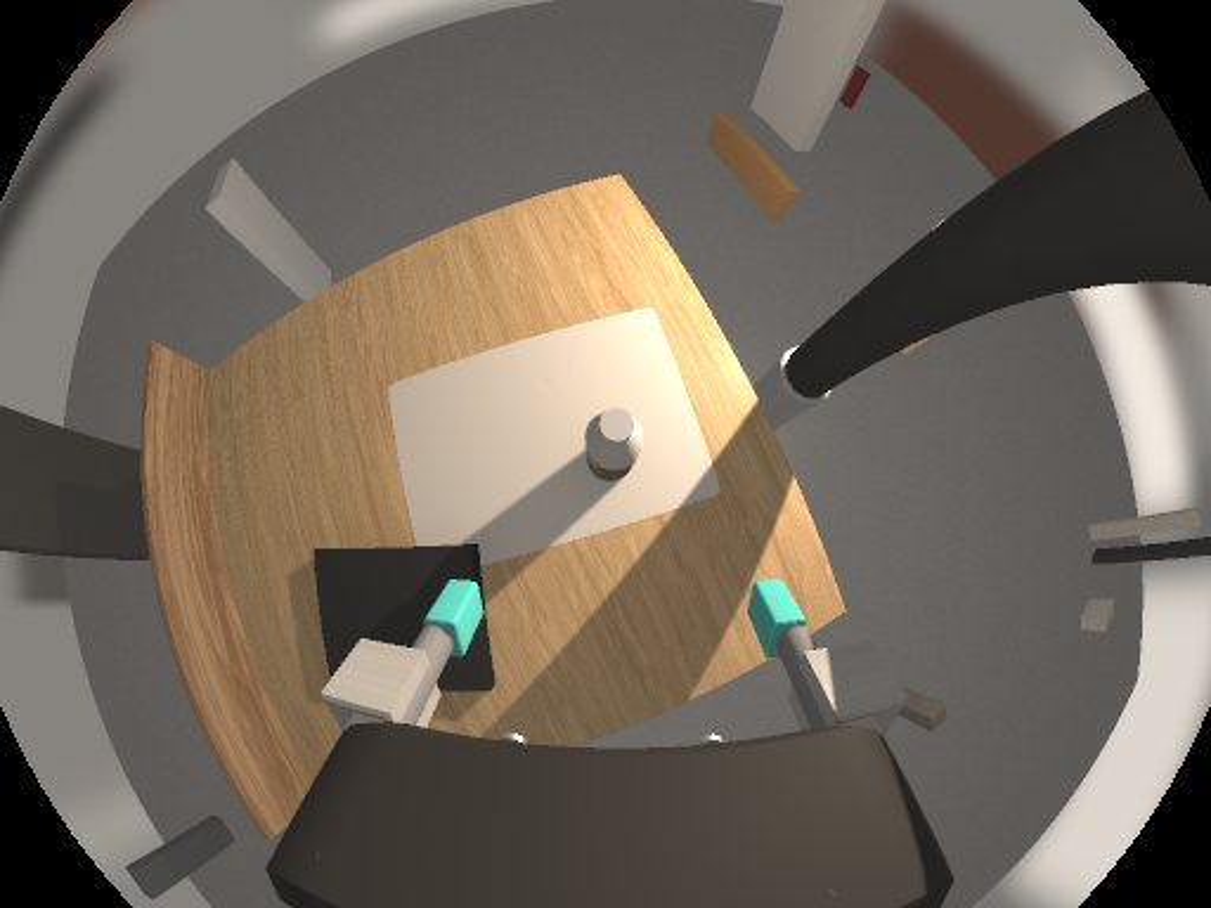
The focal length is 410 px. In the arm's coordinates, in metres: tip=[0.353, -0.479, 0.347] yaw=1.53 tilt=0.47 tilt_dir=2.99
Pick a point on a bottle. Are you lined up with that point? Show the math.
Bottle: pixel (613, 452)
Spot straight below the gripper: (600, 550)
Error right in the picture: about 0.010 m
Error up in the picture: about 0.097 m
Picture right, in the arm's axes = (cos(yaw), sin(yaw)) = (cos(1.53), sin(1.53)) = (0.041, 0.999)
Picture up, in the arm's axes = (-sin(yaw), cos(yaw)) = (-0.999, 0.041)
Move = error right * picture right + error up * picture up = 0.010 * (0.041, 0.999) + 0.097 * (-0.999, 0.041) = (-0.096, 0.014) m
Target = tip + move = (0.353, -0.479) + (-0.096, 0.014) = (0.257, -0.465) m
Distance to move = sqrt((-0.096)^2 + 0.014^2) = 0.097 m
Lined up (within 0.02 m)? 0.097 >= 0.02, so no
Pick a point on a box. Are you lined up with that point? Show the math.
Box: pixel (398, 604)
Spot straight below the gripper: (600, 550)
Error right in the picture: about -0.256 m
Error up in the picture: about -0.080 m
Picture right, in the arm's axes = (cos(yaw), sin(yaw)) = (cos(1.53), sin(1.53)) = (0.041, 0.999)
Picture up, in the arm's axes = (-sin(yaw), cos(yaw)) = (-0.999, 0.041)
Move = error right * picture right + error up * picture up = -0.256 * (0.041, 0.999) + (-0.080) * (-0.999, 0.041) = (0.069, -0.259) m
Target = tip + move = (0.353, -0.479) + (0.069, -0.259) = (0.422, -0.738) m
Distance to move = sqrt(0.069^2 + (-0.259)^2) = 0.268 m
Lined up (within 0.02 m)? 0.268 >= 0.02, so no
